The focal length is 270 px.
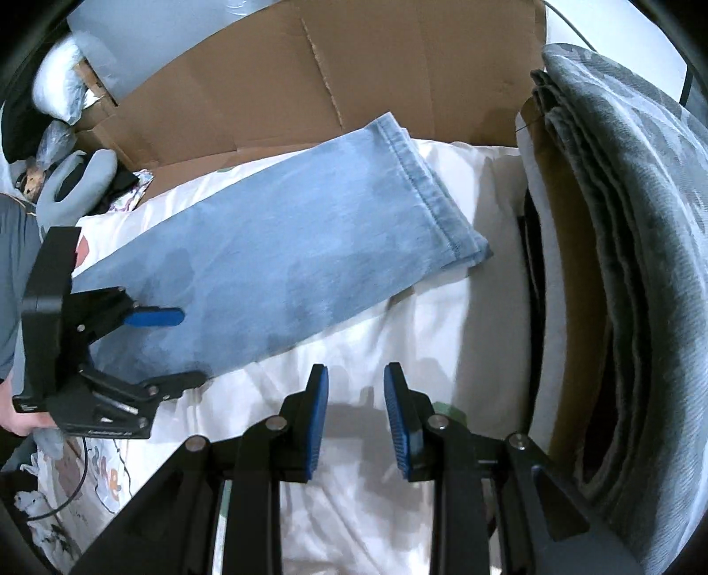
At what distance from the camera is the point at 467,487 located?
0.05m

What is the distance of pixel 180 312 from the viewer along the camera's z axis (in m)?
0.24

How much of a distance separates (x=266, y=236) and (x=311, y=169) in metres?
0.09

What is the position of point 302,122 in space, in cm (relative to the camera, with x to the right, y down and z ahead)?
(-7.7, -24.6, 31.1)

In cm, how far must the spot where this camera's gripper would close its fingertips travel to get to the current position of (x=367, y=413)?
6.1

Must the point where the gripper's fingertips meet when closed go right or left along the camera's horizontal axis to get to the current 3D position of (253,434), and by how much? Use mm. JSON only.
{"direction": "left", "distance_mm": 33}

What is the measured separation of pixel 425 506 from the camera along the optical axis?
5.47 inches

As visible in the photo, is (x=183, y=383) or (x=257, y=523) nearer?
(x=257, y=523)

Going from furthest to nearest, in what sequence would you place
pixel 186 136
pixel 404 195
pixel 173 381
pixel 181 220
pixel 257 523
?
pixel 186 136 → pixel 181 220 → pixel 404 195 → pixel 173 381 → pixel 257 523

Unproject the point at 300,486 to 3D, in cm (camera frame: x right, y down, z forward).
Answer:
(-4.2, 13.5, 16.2)

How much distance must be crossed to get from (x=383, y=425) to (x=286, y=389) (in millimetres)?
77

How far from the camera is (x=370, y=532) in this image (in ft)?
0.45

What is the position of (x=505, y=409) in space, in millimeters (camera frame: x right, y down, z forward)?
(94, 69, 145)

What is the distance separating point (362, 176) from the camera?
246 millimetres

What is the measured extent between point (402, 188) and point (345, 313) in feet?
0.41

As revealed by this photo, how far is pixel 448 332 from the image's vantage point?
0.589 ft

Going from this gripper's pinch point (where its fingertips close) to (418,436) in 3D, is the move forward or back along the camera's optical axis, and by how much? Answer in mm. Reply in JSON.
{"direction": "back", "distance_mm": 56}

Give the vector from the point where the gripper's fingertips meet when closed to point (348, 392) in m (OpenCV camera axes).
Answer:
(-0.008, 0.028, 0.055)

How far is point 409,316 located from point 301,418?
126 mm

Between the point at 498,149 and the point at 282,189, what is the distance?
23.6cm

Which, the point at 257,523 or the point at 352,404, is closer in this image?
the point at 257,523

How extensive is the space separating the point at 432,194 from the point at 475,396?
0.540ft

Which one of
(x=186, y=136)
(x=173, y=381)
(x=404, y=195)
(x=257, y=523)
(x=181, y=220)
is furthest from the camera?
(x=186, y=136)

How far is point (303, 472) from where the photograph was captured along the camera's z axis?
65 millimetres

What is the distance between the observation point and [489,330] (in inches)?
6.76

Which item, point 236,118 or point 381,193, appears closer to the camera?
point 381,193

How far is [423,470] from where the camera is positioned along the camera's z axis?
6.6 cm
